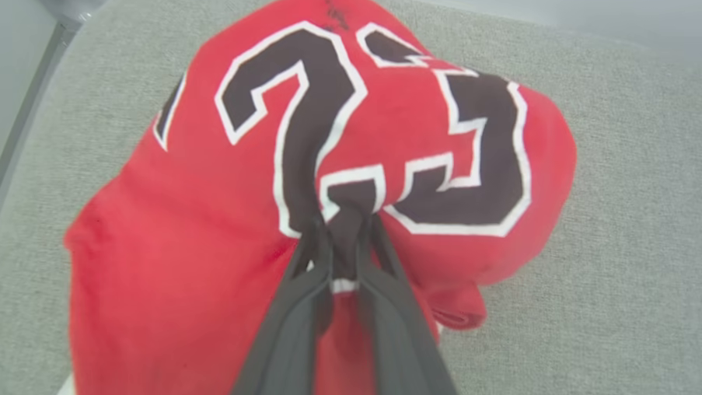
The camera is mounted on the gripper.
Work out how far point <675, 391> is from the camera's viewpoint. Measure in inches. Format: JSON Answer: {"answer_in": 8.0}
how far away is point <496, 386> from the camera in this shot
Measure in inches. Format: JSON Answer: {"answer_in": 7.8}
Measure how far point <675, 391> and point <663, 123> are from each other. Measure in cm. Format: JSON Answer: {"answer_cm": 17.9}
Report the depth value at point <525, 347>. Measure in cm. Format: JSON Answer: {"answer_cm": 20.5}
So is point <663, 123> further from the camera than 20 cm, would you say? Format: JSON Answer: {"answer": true}
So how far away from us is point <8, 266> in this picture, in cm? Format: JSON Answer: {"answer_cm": 21.9}
